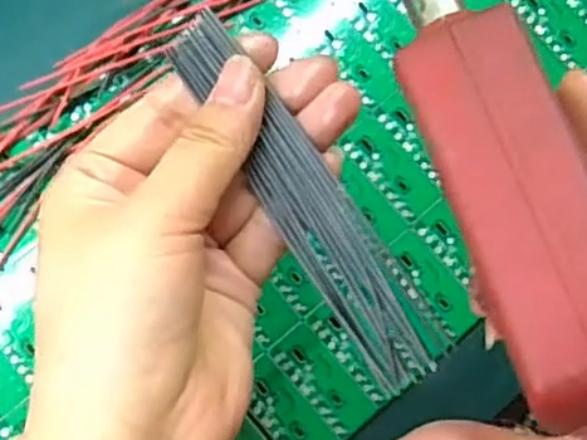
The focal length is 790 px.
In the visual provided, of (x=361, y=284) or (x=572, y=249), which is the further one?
(x=361, y=284)

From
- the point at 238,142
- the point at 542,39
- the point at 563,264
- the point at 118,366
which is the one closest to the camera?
the point at 563,264

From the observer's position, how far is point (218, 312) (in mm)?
225

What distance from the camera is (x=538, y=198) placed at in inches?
5.92

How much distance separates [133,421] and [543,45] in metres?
0.258

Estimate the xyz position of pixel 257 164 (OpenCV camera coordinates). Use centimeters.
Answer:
(-1.1, -1.6, 22.8)

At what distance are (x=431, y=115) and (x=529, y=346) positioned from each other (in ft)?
0.162

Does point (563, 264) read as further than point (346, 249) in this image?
No

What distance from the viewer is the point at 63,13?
0.354 m

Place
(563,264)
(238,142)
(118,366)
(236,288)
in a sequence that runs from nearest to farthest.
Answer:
1. (563,264)
2. (118,366)
3. (238,142)
4. (236,288)

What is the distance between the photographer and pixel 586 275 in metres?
0.145

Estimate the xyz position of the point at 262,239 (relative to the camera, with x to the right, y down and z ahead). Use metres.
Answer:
(-0.009, 0.006, 0.235)

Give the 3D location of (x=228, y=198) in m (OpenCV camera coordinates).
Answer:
(-0.019, -0.007, 0.234)

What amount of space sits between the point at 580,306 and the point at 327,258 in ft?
0.300

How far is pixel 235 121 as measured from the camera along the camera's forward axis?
0.215 metres

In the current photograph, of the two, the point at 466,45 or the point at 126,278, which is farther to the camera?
the point at 126,278

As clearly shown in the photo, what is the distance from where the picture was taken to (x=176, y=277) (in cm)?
19.6

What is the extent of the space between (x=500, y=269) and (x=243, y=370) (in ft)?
0.285

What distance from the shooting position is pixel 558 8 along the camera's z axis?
353 millimetres

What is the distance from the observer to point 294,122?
224 millimetres

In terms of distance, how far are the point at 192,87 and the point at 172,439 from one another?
98mm

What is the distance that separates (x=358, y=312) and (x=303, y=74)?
2.69 inches

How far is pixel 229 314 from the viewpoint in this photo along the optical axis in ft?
0.746
